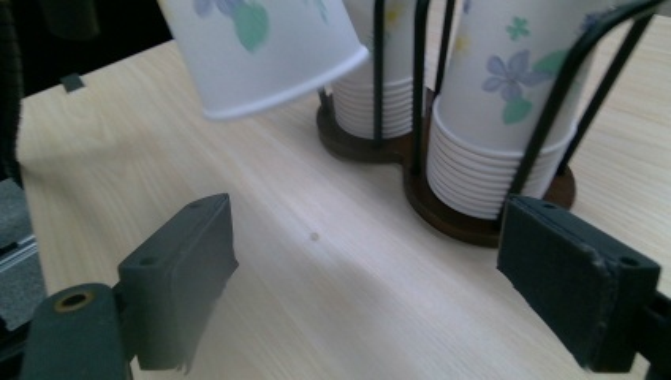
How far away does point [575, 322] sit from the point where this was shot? 69 millimetres
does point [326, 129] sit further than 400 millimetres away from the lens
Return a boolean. False
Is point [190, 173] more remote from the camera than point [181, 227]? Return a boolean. True
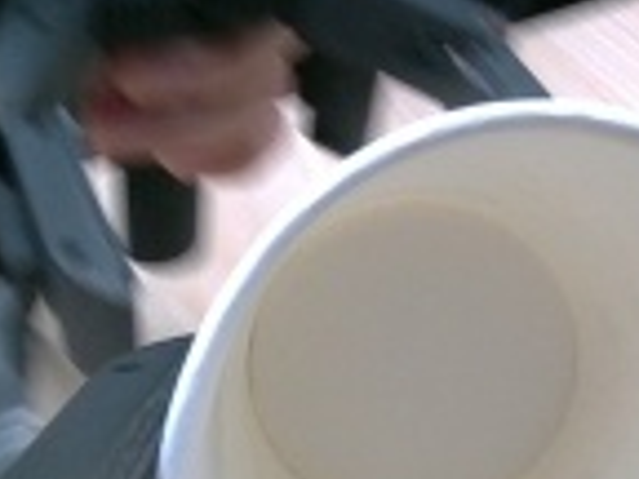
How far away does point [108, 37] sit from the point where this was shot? 201 millimetres
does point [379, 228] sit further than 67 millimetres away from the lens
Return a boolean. True
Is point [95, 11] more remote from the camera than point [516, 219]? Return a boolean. True
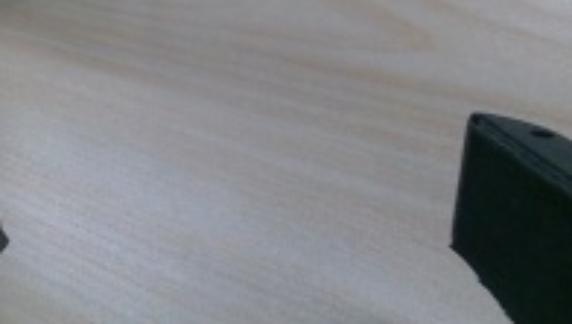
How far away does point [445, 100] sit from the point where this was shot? 168 millimetres
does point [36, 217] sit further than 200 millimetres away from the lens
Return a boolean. False
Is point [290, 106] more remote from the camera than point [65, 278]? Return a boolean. True
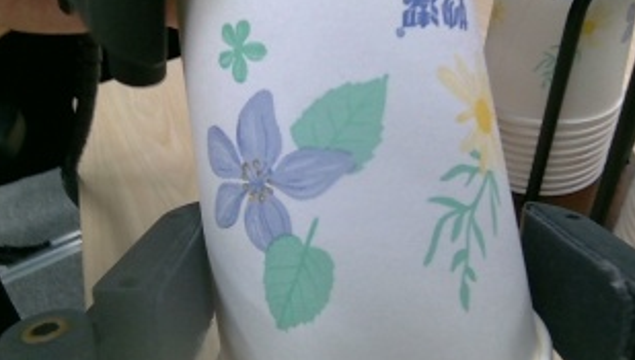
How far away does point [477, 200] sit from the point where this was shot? 70 millimetres
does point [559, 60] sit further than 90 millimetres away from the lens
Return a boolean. True
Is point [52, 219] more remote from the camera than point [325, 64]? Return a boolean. True
